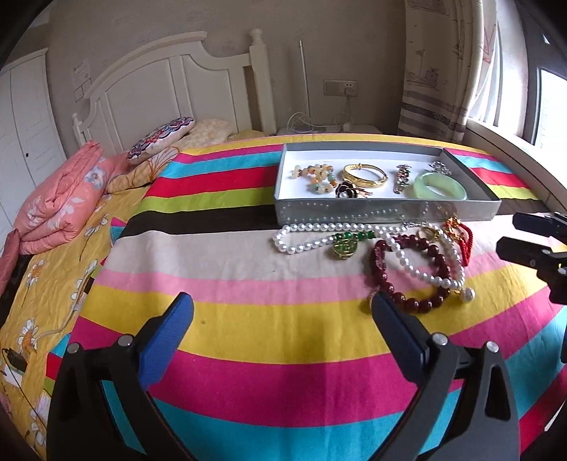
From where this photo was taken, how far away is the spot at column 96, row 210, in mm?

712

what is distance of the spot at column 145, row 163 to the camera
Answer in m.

0.773

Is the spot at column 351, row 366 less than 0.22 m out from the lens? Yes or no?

yes

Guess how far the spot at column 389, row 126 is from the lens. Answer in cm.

99.1

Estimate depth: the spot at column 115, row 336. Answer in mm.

137

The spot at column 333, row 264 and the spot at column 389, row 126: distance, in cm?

115.1

